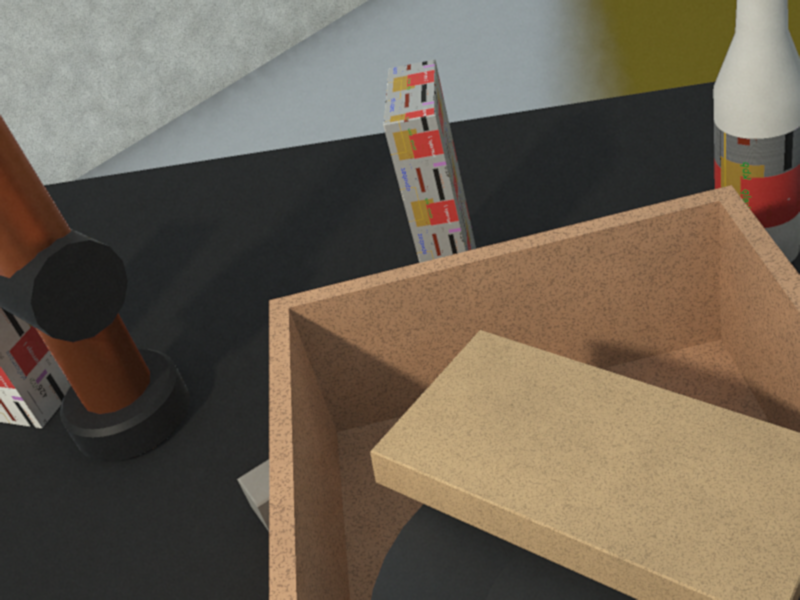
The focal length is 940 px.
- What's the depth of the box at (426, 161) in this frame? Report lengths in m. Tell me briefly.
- Somewhere near 0.645 metres.
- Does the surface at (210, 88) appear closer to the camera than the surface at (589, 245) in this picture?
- No
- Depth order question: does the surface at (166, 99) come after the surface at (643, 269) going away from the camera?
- Yes
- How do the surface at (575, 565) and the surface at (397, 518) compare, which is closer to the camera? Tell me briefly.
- The surface at (575, 565), it seems.
